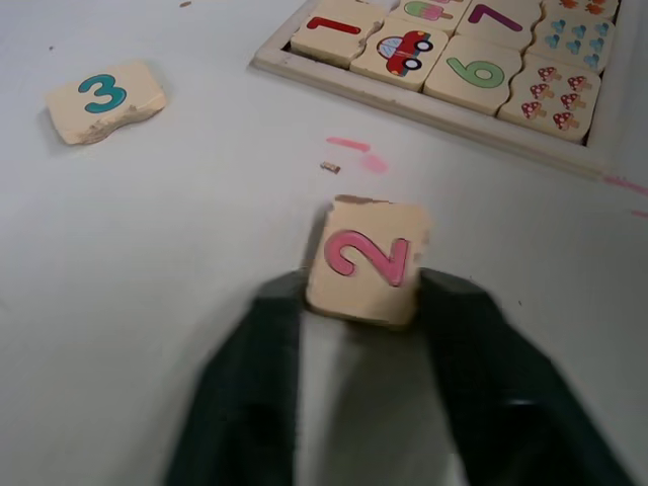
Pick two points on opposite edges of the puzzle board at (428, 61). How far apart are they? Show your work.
Actual size ≈ 13.5 cm
Endpoints: (270, 39), (623, 89)
Apparent size = sqrt((623 - 270)^2 + (89 - 39)^2) = 357 px
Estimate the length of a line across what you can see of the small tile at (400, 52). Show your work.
Actual size ≈ 2.7 cm
Endpoints: (367, 42), (434, 63)
Apparent size = sqrt((434 - 367)^2 + (63 - 42)^2) = 70 px
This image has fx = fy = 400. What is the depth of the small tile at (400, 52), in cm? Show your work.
Depth = focal length * actual size / apparent size = 400 * 2.7 / 70 = 15.4 cm
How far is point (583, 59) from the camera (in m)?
0.149
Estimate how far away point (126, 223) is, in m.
0.115
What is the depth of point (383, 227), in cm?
10.3
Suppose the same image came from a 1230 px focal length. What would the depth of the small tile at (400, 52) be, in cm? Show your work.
Depth = focal length * actual size / apparent size = 1230 * 2.7 / 70 = 47.4 cm
